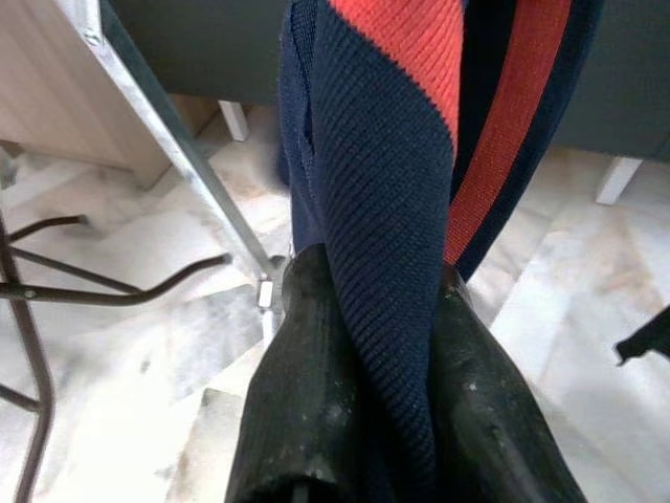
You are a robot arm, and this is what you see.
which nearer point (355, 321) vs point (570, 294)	Point (355, 321).
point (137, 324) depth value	91.8cm.
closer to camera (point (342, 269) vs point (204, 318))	Point (342, 269).
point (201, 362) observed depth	85.4cm.
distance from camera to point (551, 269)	90.1cm.
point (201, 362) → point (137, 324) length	18.5cm.
